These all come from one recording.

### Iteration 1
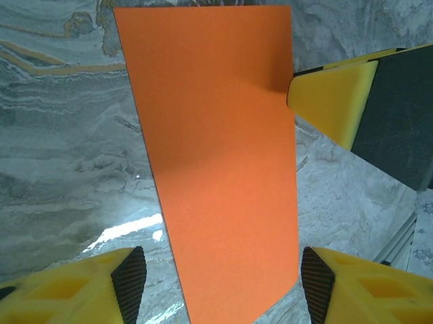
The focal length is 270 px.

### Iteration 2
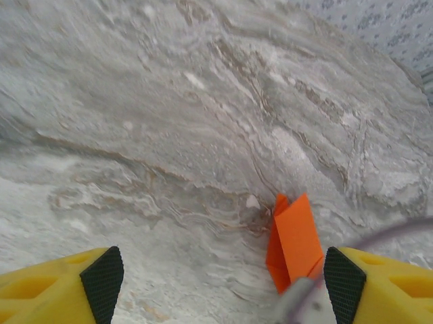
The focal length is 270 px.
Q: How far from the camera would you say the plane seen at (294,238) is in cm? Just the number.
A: 32.2
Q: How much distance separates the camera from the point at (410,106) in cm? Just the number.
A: 64.7
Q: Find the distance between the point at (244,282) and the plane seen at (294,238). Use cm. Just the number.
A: 7.9
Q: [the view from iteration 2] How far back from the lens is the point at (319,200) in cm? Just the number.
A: 40.7
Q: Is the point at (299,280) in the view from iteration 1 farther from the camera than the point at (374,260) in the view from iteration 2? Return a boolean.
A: True
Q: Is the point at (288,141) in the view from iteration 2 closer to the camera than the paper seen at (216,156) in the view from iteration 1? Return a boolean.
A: False
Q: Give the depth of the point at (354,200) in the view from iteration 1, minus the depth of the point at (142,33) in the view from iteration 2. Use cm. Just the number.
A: -4.6
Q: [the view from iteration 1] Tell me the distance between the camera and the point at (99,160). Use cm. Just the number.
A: 9.7
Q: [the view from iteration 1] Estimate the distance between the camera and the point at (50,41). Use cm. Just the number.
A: 8.0
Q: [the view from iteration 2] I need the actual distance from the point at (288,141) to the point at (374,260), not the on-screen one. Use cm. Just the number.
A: 34.3
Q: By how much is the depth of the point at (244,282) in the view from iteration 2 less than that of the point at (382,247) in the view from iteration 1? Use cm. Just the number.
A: 11.4
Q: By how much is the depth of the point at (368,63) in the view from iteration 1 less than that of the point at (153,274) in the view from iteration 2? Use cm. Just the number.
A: 16.9
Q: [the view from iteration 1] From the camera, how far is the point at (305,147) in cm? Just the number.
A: 19.7
